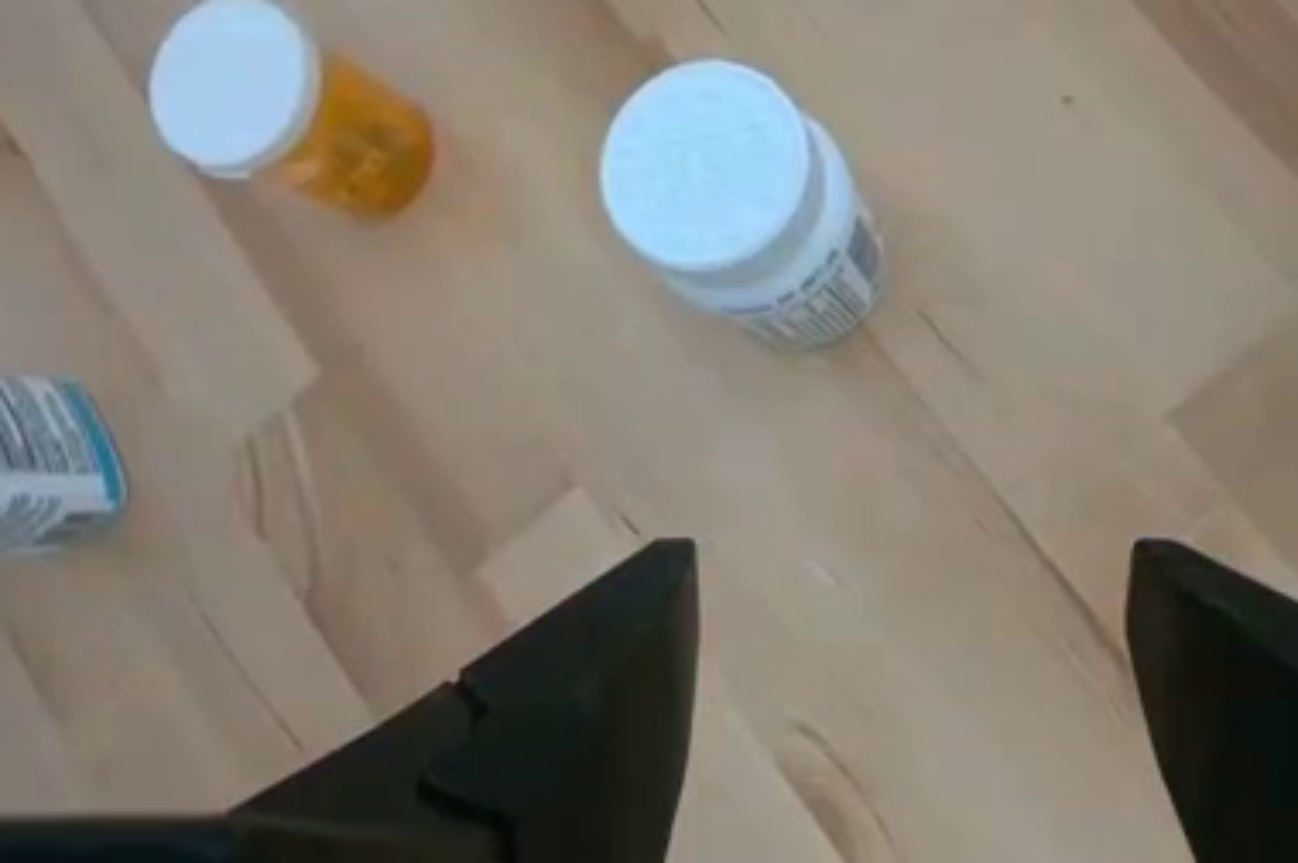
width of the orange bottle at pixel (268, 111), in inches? 1.5 inches.
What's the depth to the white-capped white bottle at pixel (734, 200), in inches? 8.6 inches.
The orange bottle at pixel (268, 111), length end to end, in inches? 2.9 inches.
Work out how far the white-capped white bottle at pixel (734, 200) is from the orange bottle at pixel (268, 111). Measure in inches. 5.4 inches.
